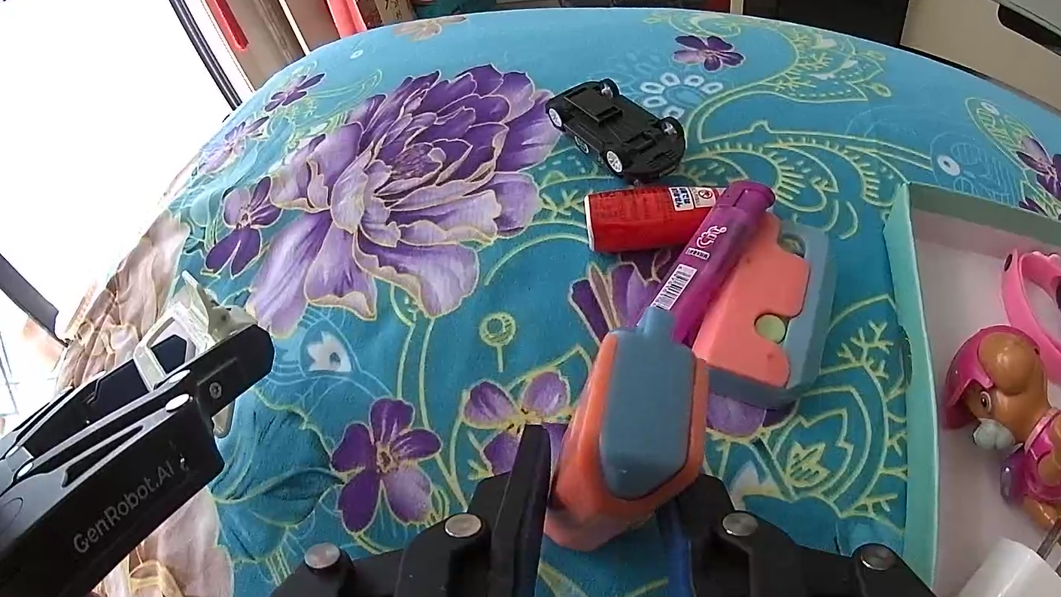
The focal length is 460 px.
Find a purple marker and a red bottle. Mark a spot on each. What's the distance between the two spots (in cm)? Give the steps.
Purple marker: at (709, 263), depth ≈ 15.0 cm
Red bottle: at (642, 217), depth ≈ 16.8 cm
Offset across the image ≈ 2.8 cm
Depth offset = 16.8 - 15.0 = 1.8 cm
Distance = √(offset across the image² + depth offset²) = √(2.8² + 1.8²) = 3.3 cm
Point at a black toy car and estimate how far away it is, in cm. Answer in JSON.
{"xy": [619, 131], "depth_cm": 18.8}
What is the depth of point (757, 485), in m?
0.130
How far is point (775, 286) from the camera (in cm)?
14.6
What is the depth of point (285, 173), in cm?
24.5
